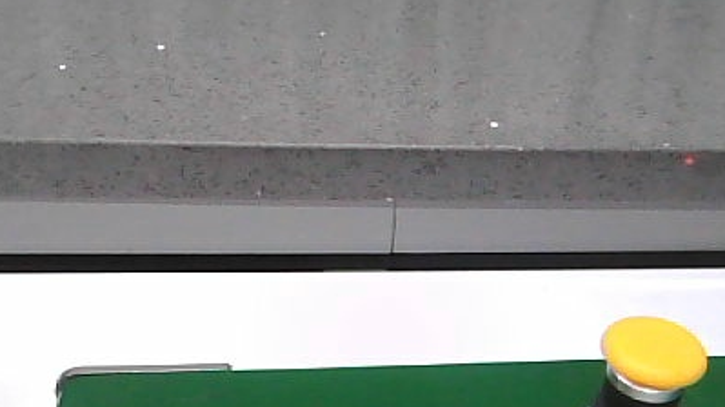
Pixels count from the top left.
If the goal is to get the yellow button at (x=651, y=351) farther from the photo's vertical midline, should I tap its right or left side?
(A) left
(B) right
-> (A)
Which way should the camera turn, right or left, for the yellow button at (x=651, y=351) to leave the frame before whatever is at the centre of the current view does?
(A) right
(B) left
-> (B)
